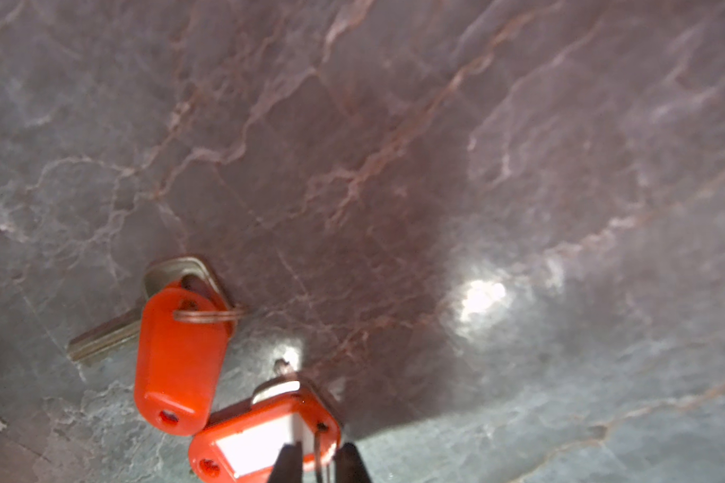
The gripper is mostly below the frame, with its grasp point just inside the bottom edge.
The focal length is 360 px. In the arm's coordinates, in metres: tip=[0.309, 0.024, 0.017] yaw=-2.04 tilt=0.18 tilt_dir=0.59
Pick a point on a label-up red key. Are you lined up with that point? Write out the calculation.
Label-up red key: at (251, 444)
Spot straight below the gripper: (318, 447)
Error right in the picture ≈ -0.019 m
Error up in the picture ≈ -0.002 m
Picture right, in the arm's axes = (cos(yaw), sin(yaw)) = (cos(-2.04), sin(-2.04)) = (-0.452, -0.892)
Picture up, in the arm's axes = (-sin(yaw), cos(yaw)) = (0.892, -0.452)
Move = error right × picture right + error up × picture up = -0.019 × (-0.452, -0.892) + (-0.002) × (0.892, -0.452) = (0.007, 0.018) m
Goal = tip + move = (0.309, 0.024) + (0.007, 0.018) = (0.316, 0.042) m
Length of the move = √(0.007² + 0.018²) = 0.019 m
Lined up (within 0.02 m)? 0.019 < 0.02, so yes
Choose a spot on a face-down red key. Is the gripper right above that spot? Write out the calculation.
Face-down red key: at (181, 360)
Spot straight below the gripper: (318, 447)
Error right in the picture ≈ -0.035 m
Error up in the picture ≈ 0.026 m
Picture right, in the arm's axes = (cos(yaw), sin(yaw)) = (cos(-2.04), sin(-2.04)) = (-0.452, -0.892)
Picture up, in the arm's axes = (-sin(yaw), cos(yaw)) = (0.892, -0.452)
Move = error right × picture right + error up × picture up = -0.035 × (-0.452, -0.892) + 0.026 × (0.892, -0.452) = (0.039, 0.019) m
Goal = tip + move = (0.309, 0.024) + (0.039, 0.019) = (0.348, 0.043) m
Length of the move = √(0.039² + 0.019²) = 0.043 m
Lined up (within 0.02 m)? 0.043 ≥ 0.02, so no
